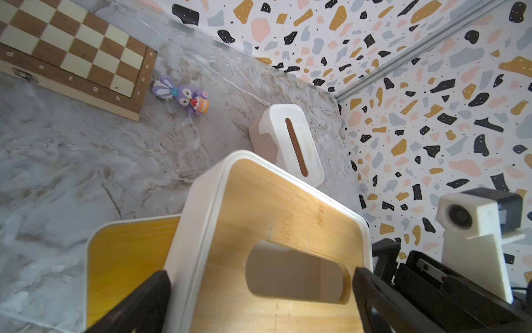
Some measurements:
If a printed copy of the photo were rotated by 180 degrees twice, where would the small purple toy located at (181, 95) be, left or right?
Options: left | right
Answer:
left
If one sentence says the small purple toy located at (181, 95) is not left of centre and another says the small purple toy located at (181, 95) is not right of centre, which sentence is wrong, the second or the first?
Options: the second | the first
Answer:
the first
